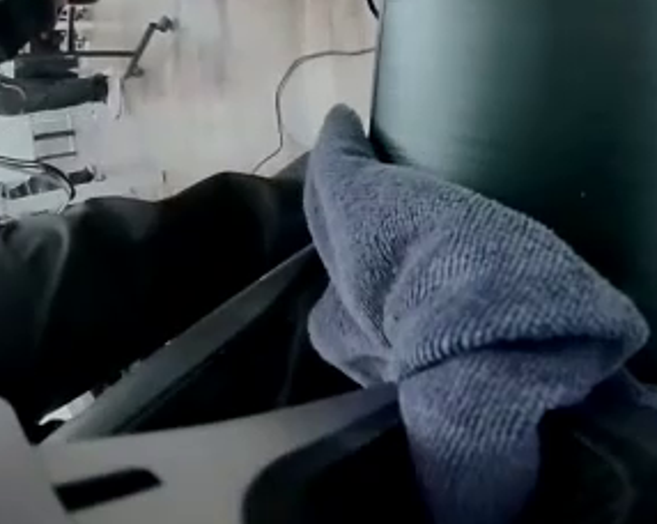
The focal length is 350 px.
### Is it point [600, 316] or point [313, 97] that's closer to the camera?
Point [600, 316] is nearer the lens.

### When you look at this picture and think about how far things are from the camera, which would you say is nearer, point [467, 230] or point [288, 143]?
Point [467, 230] is nearer.

### I want to know how far point [642, 295] is from the camera.
6.5 centimetres from the camera.

### distance from point [288, 143] to point [619, 116]?
It comes to 89.6 centimetres.

